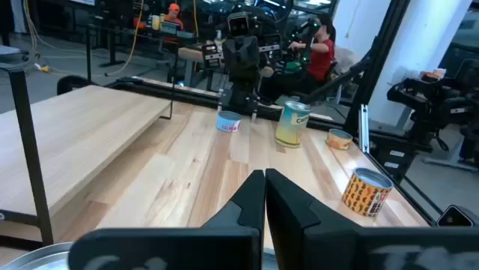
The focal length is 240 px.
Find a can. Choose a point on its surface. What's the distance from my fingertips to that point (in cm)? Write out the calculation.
Where the fingertips would meet: pixel (264, 179), depth: about 11.0 cm
Can: pixel (295, 115), depth: about 58.3 cm
Ahead = object depth - fingertip depth = 58.3 - 11.0 = 47.3 cm
Right of the fingertips: about 11.8 cm
Down from the fingertips: about -7.3 cm
Total distance = sqrt(ahead^2 + right^2 + down^2) = sqrt(47.3^2 + 11.8^2 + (-7.3)^2) = 49.3 cm
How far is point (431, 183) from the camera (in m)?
2.547
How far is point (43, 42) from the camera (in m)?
3.417
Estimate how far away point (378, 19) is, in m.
3.022
